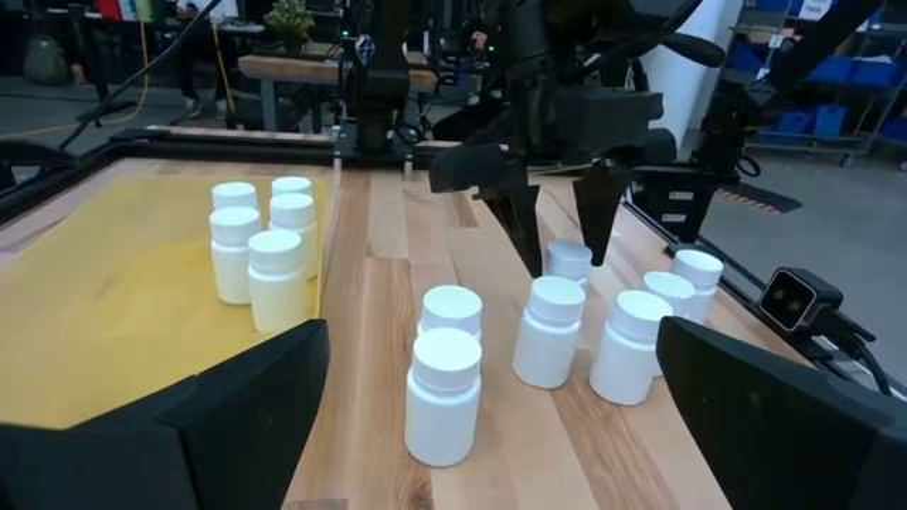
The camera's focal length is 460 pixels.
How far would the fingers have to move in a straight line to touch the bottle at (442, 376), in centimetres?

12.4

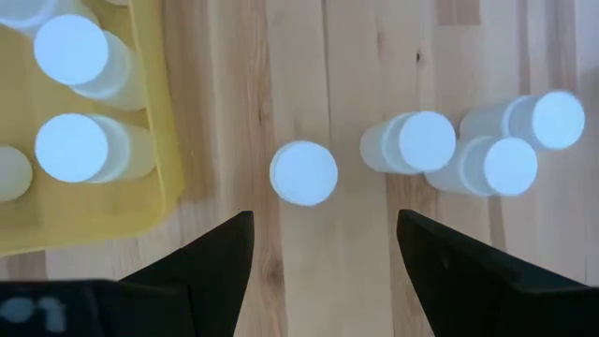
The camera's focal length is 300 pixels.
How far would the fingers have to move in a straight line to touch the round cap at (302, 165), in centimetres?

6.4

